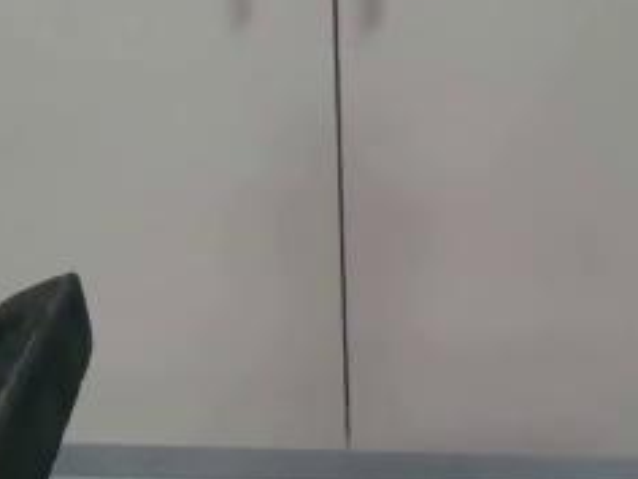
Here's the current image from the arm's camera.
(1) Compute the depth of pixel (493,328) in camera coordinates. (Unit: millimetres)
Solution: About 695 millimetres.
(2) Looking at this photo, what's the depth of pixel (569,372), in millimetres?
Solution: About 722 millimetres.
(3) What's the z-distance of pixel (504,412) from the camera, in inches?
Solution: About 29.8 inches.
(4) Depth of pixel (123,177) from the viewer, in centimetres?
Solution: About 62.3 centimetres.
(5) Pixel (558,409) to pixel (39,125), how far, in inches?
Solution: About 18.9 inches.
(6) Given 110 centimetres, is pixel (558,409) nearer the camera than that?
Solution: Yes.
